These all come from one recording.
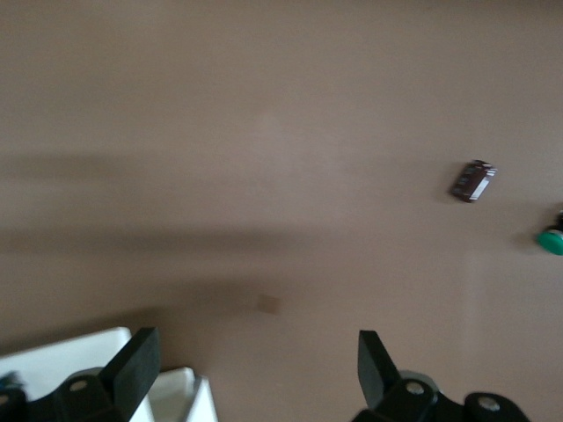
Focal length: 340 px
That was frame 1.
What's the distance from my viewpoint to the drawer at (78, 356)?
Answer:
30.8 cm
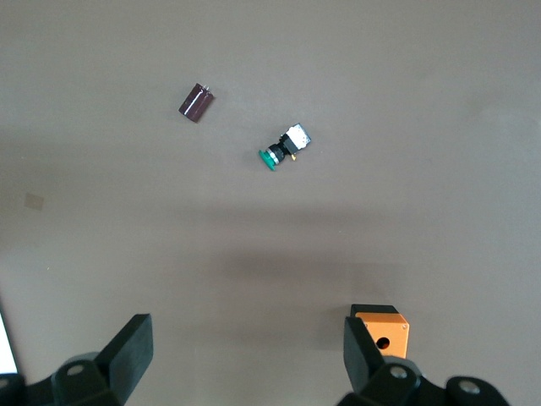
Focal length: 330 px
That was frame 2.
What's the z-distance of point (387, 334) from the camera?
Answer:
51.0 cm
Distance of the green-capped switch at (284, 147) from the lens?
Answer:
50.2 cm
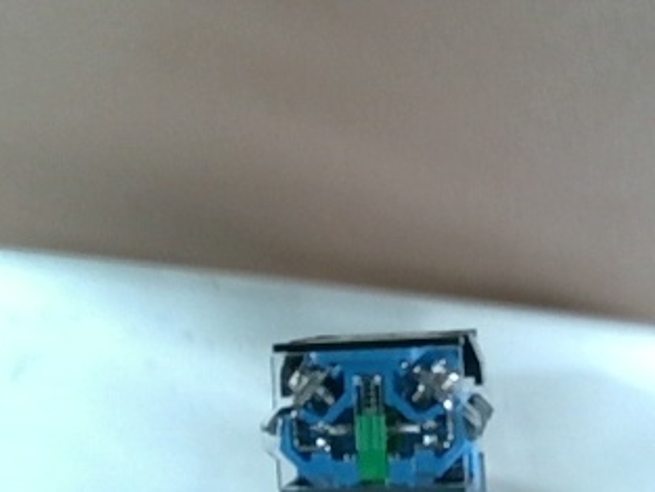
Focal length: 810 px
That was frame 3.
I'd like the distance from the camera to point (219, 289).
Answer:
26.0 cm
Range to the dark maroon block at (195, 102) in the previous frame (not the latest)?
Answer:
49.3 cm
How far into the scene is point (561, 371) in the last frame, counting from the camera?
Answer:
25.6 cm
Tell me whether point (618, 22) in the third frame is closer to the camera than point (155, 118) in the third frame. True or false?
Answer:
True
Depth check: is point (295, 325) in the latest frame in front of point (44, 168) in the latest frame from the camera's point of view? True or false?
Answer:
True
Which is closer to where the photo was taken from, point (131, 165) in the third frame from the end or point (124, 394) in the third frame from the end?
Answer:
Point (124, 394) in the third frame from the end
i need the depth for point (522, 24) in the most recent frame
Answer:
32.1 cm
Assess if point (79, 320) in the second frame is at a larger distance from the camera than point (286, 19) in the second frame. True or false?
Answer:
True
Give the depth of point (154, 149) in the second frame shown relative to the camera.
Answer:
52.5 cm
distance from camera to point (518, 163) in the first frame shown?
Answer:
45.9 cm
